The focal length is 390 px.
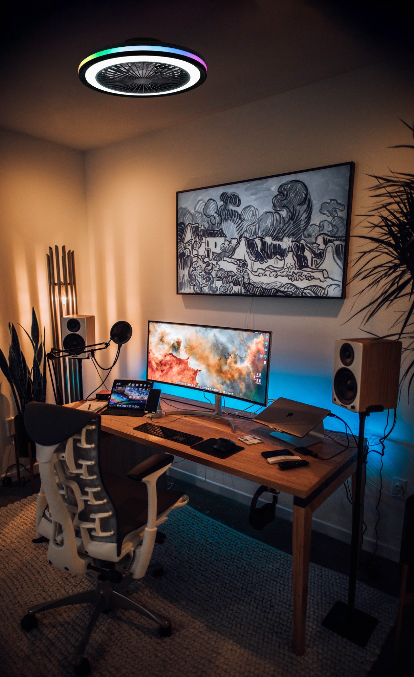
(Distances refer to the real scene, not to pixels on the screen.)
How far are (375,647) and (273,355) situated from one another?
1.61 metres

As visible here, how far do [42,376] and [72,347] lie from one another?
41 cm

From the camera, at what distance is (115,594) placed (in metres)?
1.88

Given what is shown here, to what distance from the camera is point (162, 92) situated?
1962mm

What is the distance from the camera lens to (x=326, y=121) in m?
2.30

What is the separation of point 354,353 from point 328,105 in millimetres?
1521

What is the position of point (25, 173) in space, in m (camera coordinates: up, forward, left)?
(1.37, 3.25, 1.50)

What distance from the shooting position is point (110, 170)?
3.51 meters

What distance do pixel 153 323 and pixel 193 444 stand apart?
1.02 m

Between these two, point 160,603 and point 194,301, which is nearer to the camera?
point 160,603

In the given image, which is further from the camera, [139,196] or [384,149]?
[139,196]

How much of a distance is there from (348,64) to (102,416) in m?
2.50

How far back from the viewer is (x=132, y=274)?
3.49 meters

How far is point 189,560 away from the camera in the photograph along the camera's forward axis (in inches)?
92.4

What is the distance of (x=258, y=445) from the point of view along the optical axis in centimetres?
216

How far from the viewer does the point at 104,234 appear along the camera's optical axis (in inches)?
144

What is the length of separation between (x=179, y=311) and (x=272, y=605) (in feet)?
6.71

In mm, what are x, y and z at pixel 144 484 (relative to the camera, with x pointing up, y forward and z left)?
(-782, 2111, 336)

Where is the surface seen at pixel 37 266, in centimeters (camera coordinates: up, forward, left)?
(62, 340, 147)

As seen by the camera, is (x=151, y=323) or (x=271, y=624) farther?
(x=151, y=323)

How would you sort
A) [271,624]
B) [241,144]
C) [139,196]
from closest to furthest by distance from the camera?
[271,624] → [241,144] → [139,196]

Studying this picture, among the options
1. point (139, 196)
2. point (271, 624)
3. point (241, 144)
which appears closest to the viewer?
point (271, 624)

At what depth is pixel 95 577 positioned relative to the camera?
1.98 m
